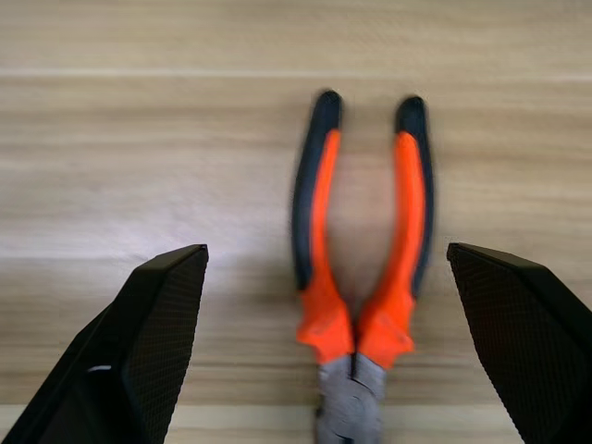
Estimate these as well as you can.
how far pixel (527,203) from pixel (309,264)
Use inches. Answer in JSON.
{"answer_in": 4.0}
If I'm looking through this camera, how far away is pixel (575,211)? Use inches. Answer in JSON.
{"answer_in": 6.3}
distance camera pixel (286,389)
Use inches. Answer in JSON.
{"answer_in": 6.0}
Which one is less deep in the scene, pixel (309,264) or pixel (448,109)? Answer in JSON.
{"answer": "pixel (309,264)"}
I need to know if pixel (34,215) is closer than 9 inches to the camera. Answer in JSON.
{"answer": true}
Please report the distance between the lens and pixel (527,203). Use inches. Answer in JSON.
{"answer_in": 6.3}
